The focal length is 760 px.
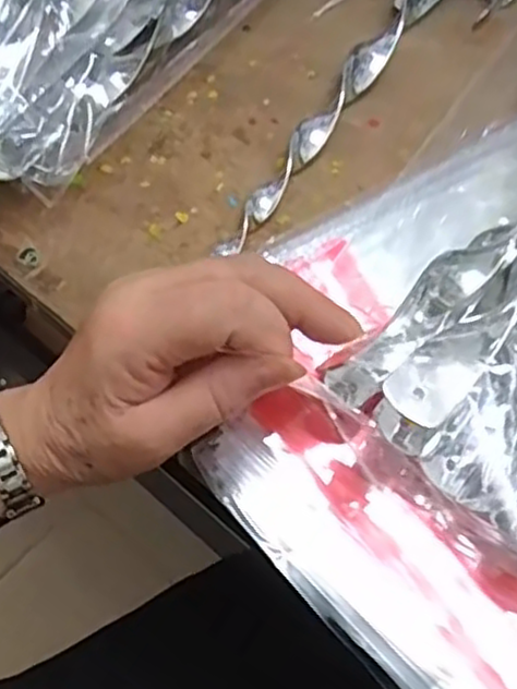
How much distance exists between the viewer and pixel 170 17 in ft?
1.403

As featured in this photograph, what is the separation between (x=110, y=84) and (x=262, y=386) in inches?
7.99

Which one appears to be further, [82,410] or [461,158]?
[461,158]

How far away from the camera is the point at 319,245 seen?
367 mm

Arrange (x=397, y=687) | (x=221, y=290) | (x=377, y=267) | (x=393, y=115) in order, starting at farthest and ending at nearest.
(x=393, y=115)
(x=377, y=267)
(x=397, y=687)
(x=221, y=290)

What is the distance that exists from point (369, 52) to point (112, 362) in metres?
0.250

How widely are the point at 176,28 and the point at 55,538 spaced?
73.8cm

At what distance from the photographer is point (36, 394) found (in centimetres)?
29.7

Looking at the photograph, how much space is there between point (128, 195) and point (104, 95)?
4.8 centimetres

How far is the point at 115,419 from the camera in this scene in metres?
0.268

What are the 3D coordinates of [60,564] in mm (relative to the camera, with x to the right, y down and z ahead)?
(-273, 302, 988)

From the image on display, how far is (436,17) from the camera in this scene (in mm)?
468

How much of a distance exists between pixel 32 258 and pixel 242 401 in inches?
6.04

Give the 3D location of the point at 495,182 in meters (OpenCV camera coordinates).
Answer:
(0.107, -0.072, 0.384)

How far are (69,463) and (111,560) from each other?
78.7cm

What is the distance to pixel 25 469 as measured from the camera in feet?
0.959

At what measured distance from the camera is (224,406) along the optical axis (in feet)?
0.892

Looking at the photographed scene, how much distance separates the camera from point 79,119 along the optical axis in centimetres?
37.4

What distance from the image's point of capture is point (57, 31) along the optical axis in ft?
1.066

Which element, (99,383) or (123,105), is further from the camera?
(123,105)

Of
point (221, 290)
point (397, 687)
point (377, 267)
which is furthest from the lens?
point (377, 267)

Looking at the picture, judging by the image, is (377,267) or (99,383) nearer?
(99,383)

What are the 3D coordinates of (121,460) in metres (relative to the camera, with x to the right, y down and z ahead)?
(-0.052, 0.044, 0.278)
